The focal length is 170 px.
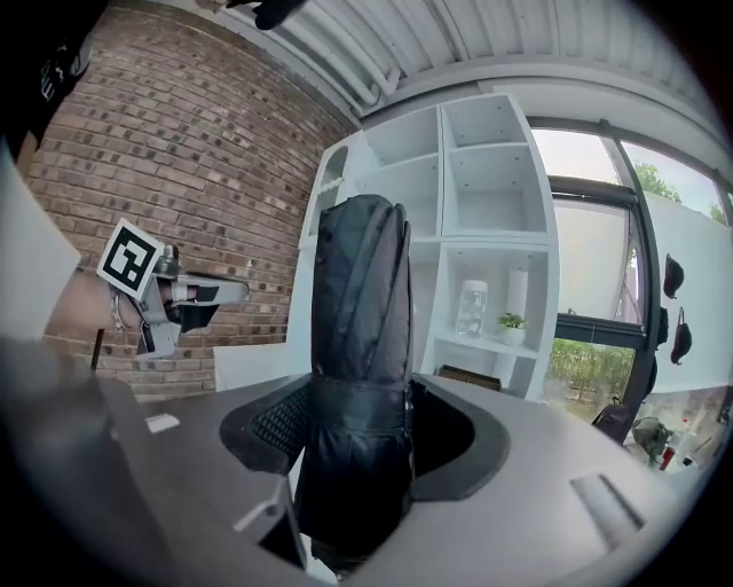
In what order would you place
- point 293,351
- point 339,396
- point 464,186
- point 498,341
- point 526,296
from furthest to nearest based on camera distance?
point 293,351 > point 464,186 > point 526,296 > point 498,341 > point 339,396

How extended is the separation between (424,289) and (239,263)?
0.882 meters

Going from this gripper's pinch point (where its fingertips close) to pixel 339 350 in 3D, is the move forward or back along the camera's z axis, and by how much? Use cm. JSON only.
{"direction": "back", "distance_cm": 2.0}

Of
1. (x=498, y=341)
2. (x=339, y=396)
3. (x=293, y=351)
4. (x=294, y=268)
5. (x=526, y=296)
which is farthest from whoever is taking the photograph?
(x=294, y=268)

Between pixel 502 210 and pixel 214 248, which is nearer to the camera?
pixel 502 210

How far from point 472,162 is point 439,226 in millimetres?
292

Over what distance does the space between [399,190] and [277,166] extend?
2.269ft

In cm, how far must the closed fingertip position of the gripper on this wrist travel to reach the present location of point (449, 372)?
50.0

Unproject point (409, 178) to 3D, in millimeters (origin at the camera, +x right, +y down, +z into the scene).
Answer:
(179, -453, 615)

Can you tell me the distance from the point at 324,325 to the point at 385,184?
773 millimetres

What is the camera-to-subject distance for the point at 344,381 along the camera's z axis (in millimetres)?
84

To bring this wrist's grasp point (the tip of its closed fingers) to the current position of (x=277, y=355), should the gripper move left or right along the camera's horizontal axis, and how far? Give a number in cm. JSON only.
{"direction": "left", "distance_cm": 37.9}

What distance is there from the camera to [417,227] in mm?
748

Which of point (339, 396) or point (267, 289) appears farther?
point (267, 289)

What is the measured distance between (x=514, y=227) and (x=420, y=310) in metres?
0.506

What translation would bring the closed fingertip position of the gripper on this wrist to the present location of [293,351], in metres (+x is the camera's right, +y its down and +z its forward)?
(-0.339, 0.243, 0.669)

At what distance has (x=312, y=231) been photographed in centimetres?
82.8

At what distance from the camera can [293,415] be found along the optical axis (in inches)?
3.01

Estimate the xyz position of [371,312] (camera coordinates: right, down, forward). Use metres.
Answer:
(0.003, 0.011, 0.088)

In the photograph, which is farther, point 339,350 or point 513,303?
point 513,303

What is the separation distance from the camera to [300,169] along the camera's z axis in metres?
0.899

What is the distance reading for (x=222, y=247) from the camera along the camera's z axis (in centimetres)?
65.5

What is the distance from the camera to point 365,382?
83 mm

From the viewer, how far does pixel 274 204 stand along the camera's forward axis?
0.821 metres

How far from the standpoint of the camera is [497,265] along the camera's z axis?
1.577 ft

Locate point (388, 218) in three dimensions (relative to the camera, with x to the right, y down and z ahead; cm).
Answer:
(1.4, -4.2, 9.6)

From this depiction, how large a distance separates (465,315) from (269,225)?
3.180ft
